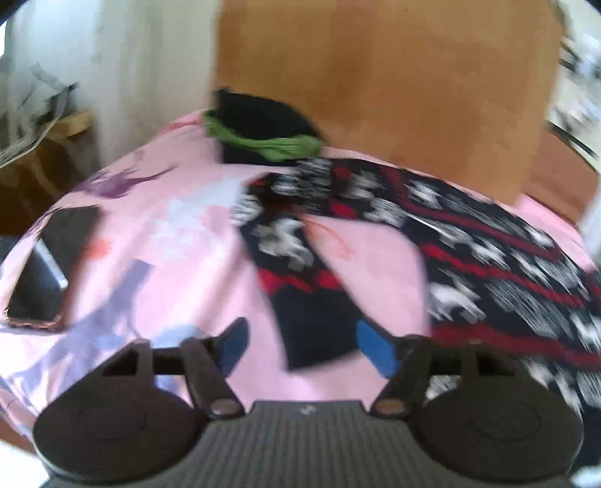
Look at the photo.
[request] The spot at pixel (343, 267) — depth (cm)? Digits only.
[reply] 29.3
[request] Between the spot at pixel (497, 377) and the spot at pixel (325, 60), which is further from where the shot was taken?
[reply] spot at pixel (325, 60)
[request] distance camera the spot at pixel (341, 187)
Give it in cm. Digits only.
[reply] 40.1
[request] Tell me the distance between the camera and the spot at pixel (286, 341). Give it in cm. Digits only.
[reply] 20.8
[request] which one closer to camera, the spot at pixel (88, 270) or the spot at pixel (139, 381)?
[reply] spot at pixel (139, 381)
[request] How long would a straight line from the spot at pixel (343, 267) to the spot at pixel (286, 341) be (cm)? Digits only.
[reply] 11.4
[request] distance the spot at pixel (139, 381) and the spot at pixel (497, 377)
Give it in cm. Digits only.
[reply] 10.0
